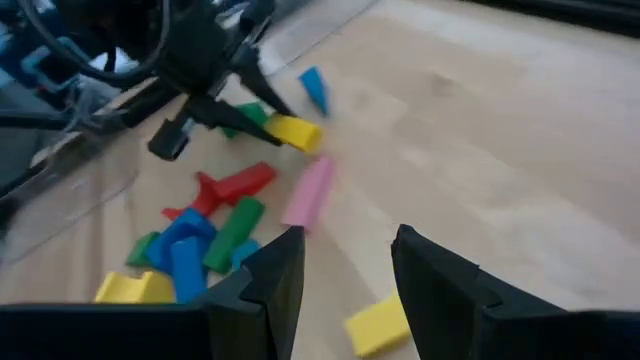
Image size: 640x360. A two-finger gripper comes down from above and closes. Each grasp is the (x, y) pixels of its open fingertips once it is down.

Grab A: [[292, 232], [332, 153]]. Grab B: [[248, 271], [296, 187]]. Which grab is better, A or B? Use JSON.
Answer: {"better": "A", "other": "slips"}

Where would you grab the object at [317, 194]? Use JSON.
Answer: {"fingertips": [[293, 186], [332, 196]]}

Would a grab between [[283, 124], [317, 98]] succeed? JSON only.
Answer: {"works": false, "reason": "finger_hits_object"}

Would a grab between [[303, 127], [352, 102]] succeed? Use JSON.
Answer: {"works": false, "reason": "misses"}

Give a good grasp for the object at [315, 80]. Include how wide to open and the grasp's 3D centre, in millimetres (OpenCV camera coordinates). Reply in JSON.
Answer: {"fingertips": [[302, 105], [336, 85]], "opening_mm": 45, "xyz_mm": [-4, -101, 383]}

